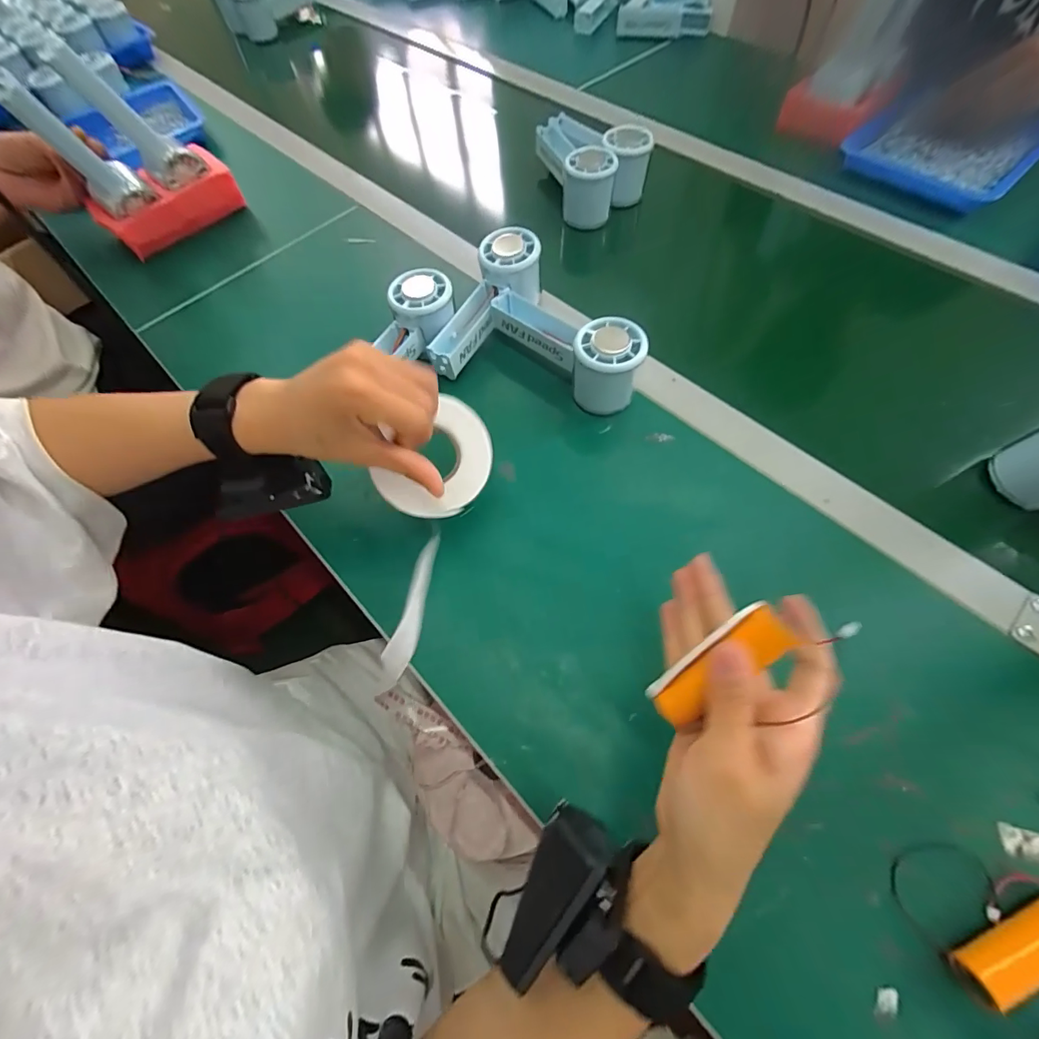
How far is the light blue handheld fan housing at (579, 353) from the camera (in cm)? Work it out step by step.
Opposite edges: (491, 318), (647, 354)
Physical size ≈ 14.2 cm
Size in pixels = √((647 − 491)² + (354 − 318)²) = 160 px
Focal length ≈ 440 px
Distance from the camera = focal length × physical size ÷ size in pixels = 440 × 14.2 ÷ 160 = 39.0 cm
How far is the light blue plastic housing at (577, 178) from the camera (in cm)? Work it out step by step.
Opposite edges: (558, 115), (603, 226)
Physical size ≈ 14.1 cm
Size in pixels = √((603 − 558)² + (226 − 115)²) = 120 px
Distance from the camera = focal length × physical size ÷ size in pixels = 440 × 14.1 ÷ 120 = 51.7 cm
